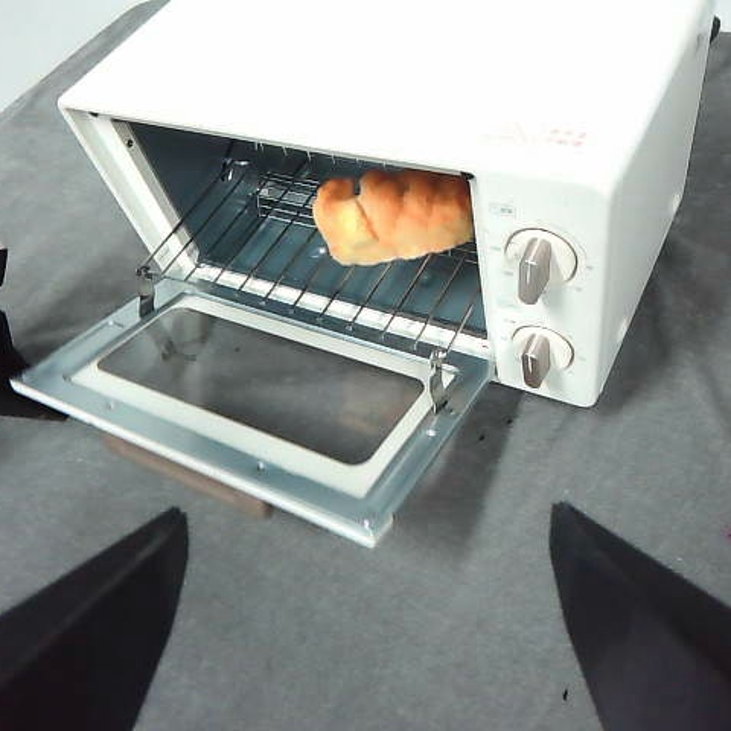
gripper lateral delta to the oven at pixel (401, 78) - 1.9 cm to the right
approach-axis distance from fingertips to the oven at pixel (401, 78) - 30.9 cm
